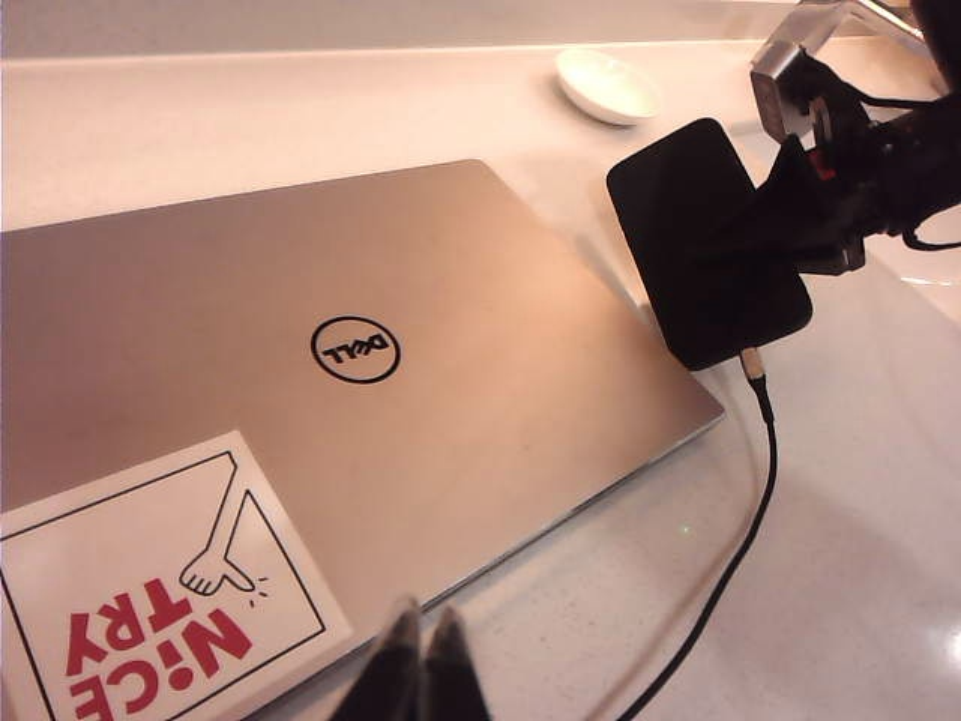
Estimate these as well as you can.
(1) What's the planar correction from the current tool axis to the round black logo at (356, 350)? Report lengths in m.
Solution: left by 0.055 m, down by 0.065 m
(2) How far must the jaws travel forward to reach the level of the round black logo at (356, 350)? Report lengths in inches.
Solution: 8.1 in
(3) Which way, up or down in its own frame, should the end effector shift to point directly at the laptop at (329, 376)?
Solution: down
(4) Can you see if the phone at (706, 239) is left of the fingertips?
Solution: no
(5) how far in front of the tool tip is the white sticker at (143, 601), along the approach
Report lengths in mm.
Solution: 87 mm
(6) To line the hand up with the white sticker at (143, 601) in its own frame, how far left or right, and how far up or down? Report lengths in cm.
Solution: left by 10.2 cm, down by 9.1 cm
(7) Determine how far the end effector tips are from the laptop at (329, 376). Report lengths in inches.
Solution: 8.3 in
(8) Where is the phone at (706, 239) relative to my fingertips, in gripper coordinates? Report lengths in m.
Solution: right by 0.133 m, down by 0.054 m, forward by 0.327 m
